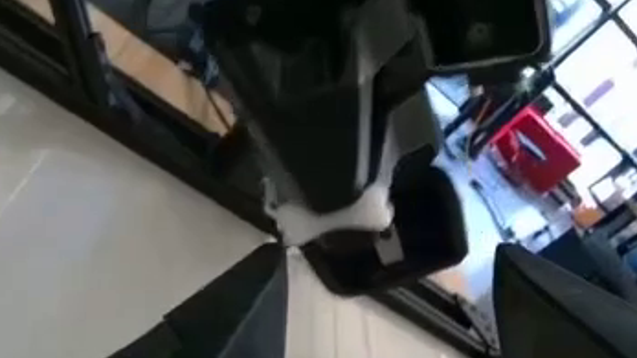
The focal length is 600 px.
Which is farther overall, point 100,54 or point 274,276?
point 100,54

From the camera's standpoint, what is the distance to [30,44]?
489 mm

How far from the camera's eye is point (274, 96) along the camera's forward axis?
15.5cm

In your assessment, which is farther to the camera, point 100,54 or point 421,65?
point 100,54

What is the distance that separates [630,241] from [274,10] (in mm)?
3968

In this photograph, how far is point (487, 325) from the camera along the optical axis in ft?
2.331

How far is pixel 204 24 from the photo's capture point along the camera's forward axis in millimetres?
170

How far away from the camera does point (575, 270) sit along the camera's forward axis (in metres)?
3.308

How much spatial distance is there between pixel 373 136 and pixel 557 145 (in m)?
4.661

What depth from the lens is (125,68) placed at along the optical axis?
58.6 cm

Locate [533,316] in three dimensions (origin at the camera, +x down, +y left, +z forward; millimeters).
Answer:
(21, -32, 88)

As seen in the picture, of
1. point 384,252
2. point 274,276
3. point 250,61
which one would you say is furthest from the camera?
point 384,252

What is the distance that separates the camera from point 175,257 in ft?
1.504

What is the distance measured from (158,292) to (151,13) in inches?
79.20

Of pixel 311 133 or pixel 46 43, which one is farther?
pixel 46 43

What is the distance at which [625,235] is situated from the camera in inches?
142.25

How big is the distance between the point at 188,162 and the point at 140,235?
10.1 centimetres

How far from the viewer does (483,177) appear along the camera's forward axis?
4472 mm

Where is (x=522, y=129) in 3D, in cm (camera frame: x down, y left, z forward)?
(-38.3, -157.4, 452.9)

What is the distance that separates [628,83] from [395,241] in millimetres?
4637

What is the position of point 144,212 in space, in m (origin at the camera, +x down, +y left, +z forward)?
(0.025, 0.134, 0.469)

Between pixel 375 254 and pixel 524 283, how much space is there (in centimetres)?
14.5

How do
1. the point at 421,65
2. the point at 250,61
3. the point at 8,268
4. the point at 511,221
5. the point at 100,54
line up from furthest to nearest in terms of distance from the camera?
the point at 511,221 → the point at 100,54 → the point at 8,268 → the point at 421,65 → the point at 250,61
